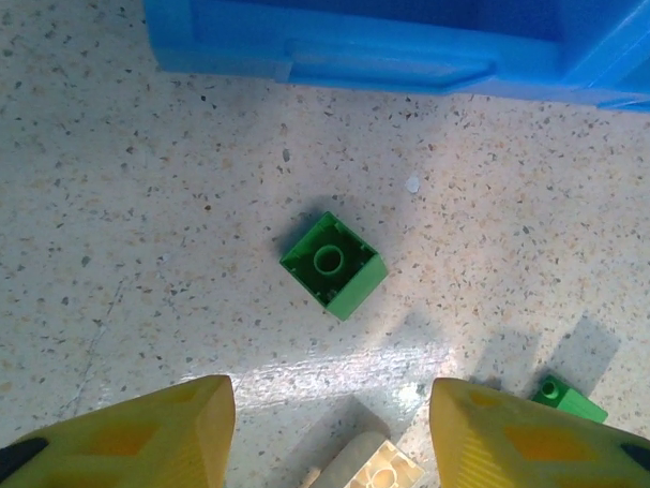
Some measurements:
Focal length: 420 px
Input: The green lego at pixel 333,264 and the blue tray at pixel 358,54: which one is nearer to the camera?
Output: The blue tray is in front.
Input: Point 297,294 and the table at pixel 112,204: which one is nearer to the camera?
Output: The table at pixel 112,204 is in front.
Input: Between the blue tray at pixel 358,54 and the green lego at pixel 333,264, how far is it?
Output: Straight line: 8.4 cm.
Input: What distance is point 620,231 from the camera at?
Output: Roughly 24.3 cm.
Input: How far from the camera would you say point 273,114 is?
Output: I'd estimate 18.1 cm.
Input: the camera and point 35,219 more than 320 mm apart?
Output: no
